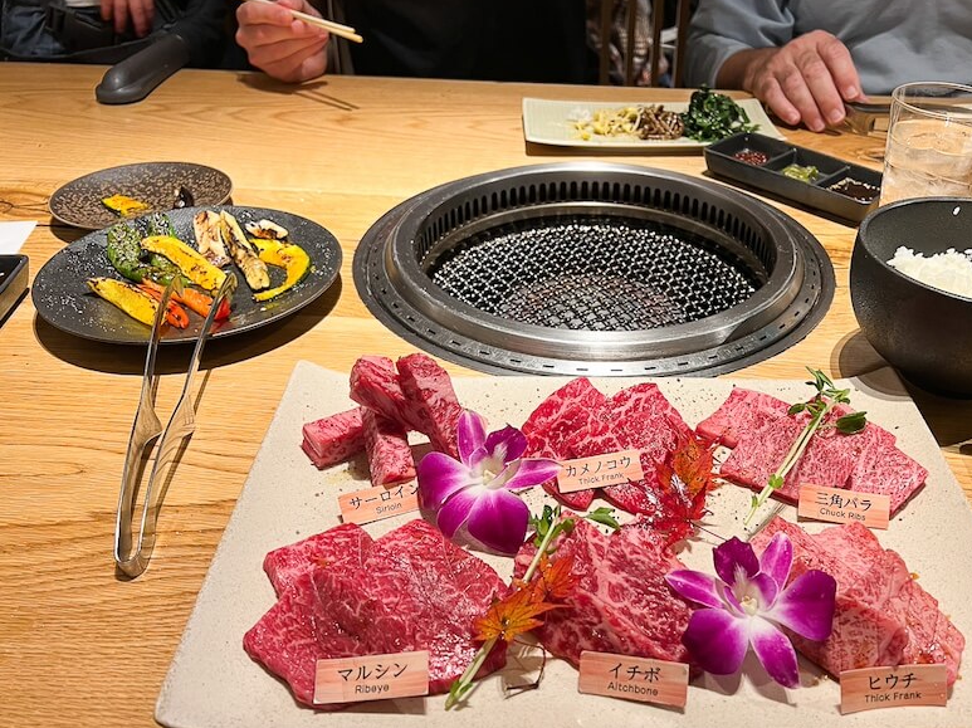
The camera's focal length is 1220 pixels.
The physical width of the green herb sprig at [810, 430] comes out to 4 centimetres.
Along its longest axis, the marbled beef slice at [380, 609] measures 13 centimetres.
From the lens, the marbled beef slice at [380, 609] is about 58 centimetres away.
A ruler laid along the black round plate at [120, 327] would read about 21 centimetres.
Comparing the metal tongs with the white rectangular plate at [556, 708], the nearer to the camera is the white rectangular plate.
The distance of the metal tongs at [160, 436] from the green herb sprig at [810, 430] is about 38 centimetres.
